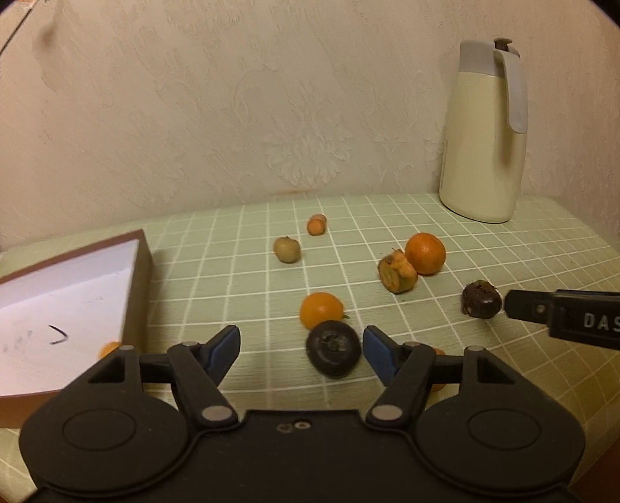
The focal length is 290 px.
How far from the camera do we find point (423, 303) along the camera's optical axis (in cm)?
23.8

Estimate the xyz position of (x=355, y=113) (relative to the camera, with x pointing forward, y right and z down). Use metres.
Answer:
(0.392, 0.077, -0.225)

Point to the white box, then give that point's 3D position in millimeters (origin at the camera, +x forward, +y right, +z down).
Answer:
(64, 306), at (245, -277, 51)

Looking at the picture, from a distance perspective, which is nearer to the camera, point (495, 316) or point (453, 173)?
point (495, 316)

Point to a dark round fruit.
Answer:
[333,353]

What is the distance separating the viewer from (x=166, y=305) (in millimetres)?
252

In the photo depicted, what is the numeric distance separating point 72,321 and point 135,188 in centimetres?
26.3

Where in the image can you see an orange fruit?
[109,348]

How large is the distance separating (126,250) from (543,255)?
1.714 ft

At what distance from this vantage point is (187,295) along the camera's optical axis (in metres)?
0.26

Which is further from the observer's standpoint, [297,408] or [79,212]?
[79,212]

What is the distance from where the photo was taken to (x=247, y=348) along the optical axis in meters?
0.21

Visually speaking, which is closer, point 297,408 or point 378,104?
point 297,408

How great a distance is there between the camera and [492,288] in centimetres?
21.4

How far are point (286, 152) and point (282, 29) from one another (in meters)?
0.20

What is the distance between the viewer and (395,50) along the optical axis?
0.34 m

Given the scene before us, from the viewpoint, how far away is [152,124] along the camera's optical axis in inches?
14.22

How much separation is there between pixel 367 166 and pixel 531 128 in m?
0.39

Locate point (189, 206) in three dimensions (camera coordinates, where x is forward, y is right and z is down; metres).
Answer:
(0.444, -0.190, -0.092)

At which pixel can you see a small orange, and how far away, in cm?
[321,308], 20.6 cm

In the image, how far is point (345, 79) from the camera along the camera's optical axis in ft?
1.19
